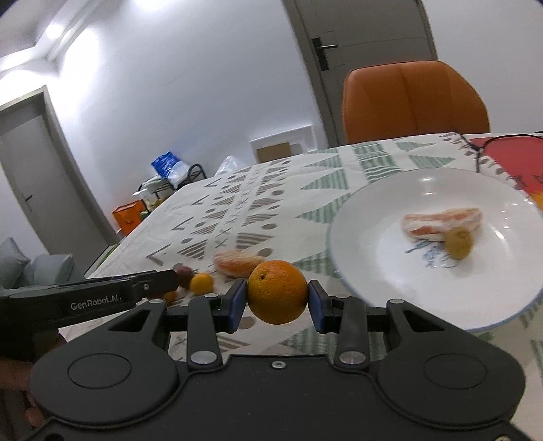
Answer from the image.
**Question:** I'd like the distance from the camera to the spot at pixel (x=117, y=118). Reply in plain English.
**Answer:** The spot at pixel (x=117, y=118) sits about 6.0 ft away.

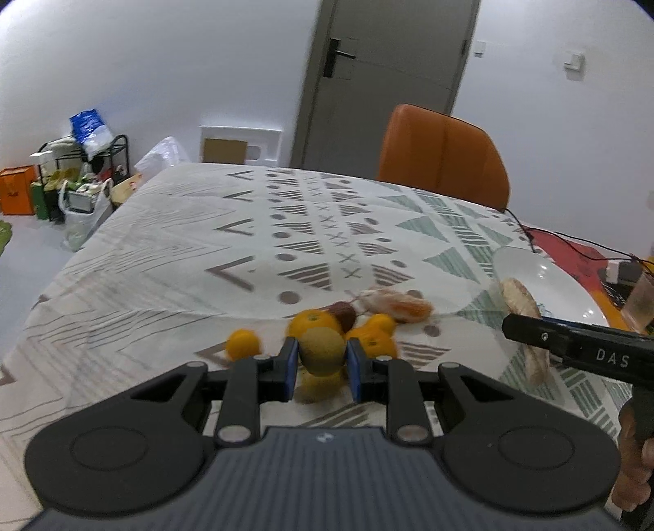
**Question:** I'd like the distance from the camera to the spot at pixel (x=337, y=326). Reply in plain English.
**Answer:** The spot at pixel (x=337, y=326) sits about 0.7 ft away.

